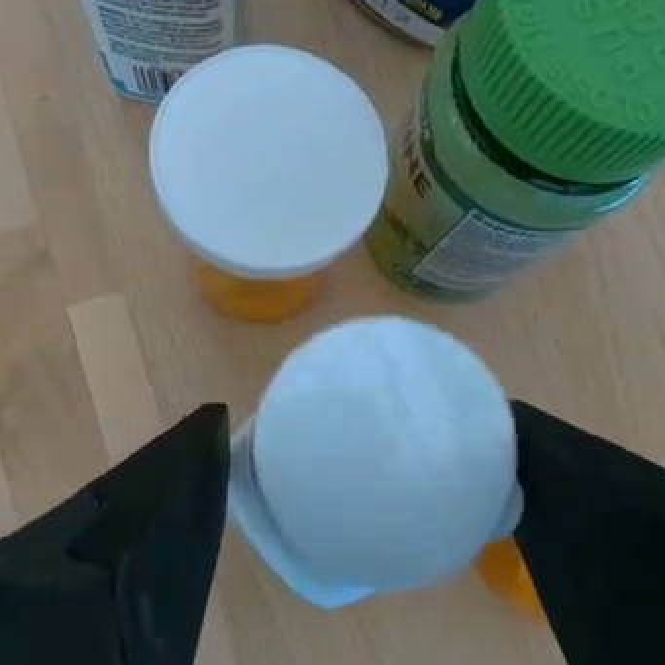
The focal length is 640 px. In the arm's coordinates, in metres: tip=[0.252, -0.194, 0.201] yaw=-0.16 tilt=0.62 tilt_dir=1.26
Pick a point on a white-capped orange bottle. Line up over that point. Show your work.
White-capped orange bottle: at (369, 460)
Spot straight below the gripper: (369, 437)
Error right in the image ≈ -0.004 m
Error up in the image ≈ -0.005 m
Image right, in the arm's axes = (cos(yaw), sin(yaw)) = (cos(-0.16), sin(-0.16)) = (0.987, -0.159)
Image up, in the arm's axes = (-sin(yaw), cos(yaw)) = (0.159, 0.987)
Move = error right × image right + error up × image up = -0.004 × (0.987, -0.159) + (-0.005) × (0.159, 0.987) = (-0.005, -0.004) m
Goal = tip + move = (0.252, -0.194) + (-0.005, -0.004) = (0.247, -0.198) m
Distance to move = √((-0.005)² + (-0.004)²) = 0.006 m
Lined up to begin with (within 0.02 m)? 0.006 < 0.02, so yes
